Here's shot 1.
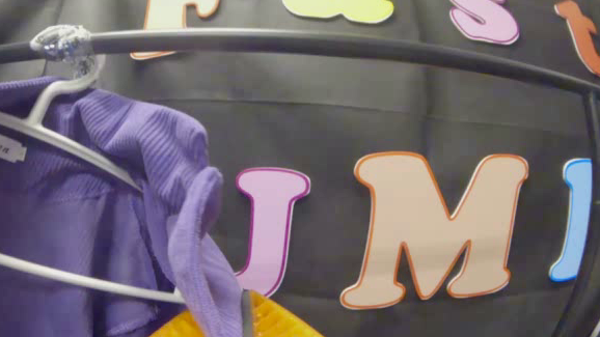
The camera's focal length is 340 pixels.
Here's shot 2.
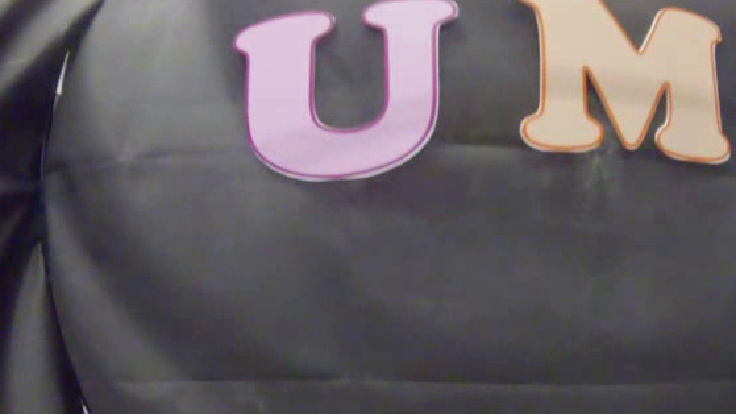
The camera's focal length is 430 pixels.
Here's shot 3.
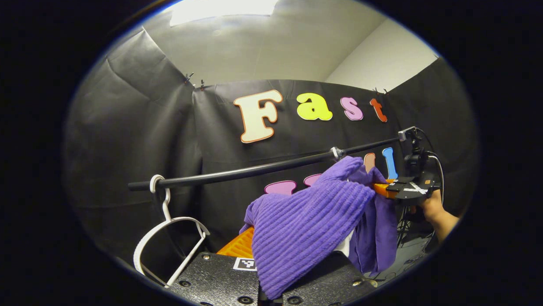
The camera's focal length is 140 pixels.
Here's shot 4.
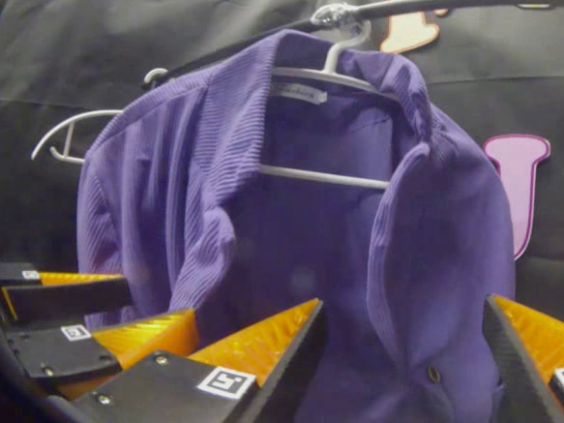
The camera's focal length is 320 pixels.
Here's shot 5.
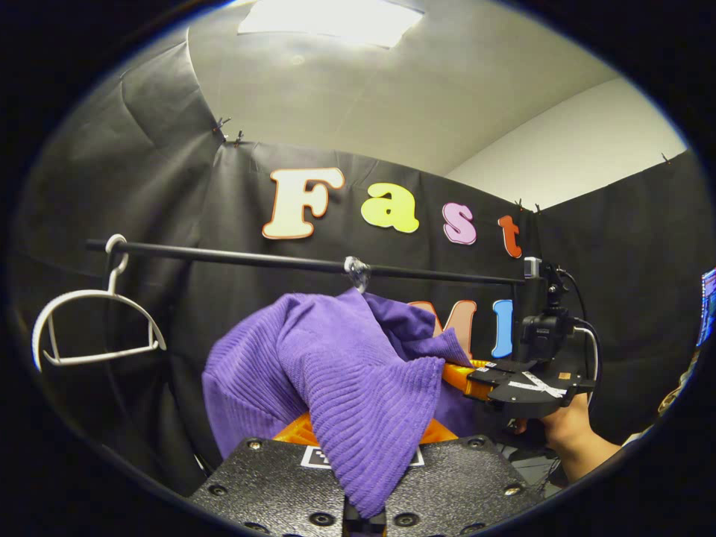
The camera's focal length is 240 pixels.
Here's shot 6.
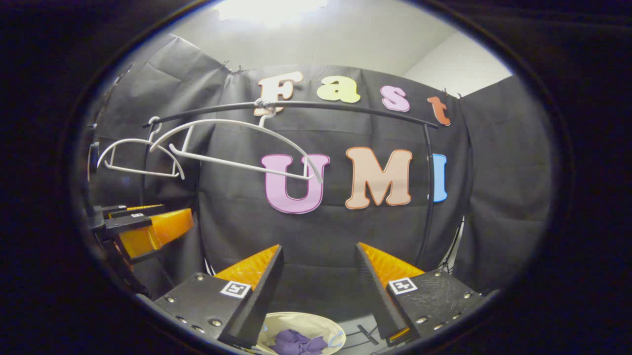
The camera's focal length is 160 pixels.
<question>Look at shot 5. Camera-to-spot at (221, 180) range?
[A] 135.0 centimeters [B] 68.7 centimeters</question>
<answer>B</answer>
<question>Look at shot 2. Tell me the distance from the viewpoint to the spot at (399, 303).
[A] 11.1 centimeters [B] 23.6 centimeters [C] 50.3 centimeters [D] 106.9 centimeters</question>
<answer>C</answer>
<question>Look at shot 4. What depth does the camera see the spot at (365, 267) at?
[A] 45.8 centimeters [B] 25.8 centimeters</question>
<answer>B</answer>
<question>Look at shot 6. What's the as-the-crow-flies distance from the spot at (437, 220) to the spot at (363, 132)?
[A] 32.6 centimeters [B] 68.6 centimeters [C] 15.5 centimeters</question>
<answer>B</answer>
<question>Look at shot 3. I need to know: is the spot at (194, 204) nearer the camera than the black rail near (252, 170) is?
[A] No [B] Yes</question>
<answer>A</answer>
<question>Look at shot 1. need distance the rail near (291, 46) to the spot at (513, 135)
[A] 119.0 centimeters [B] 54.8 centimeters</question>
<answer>B</answer>
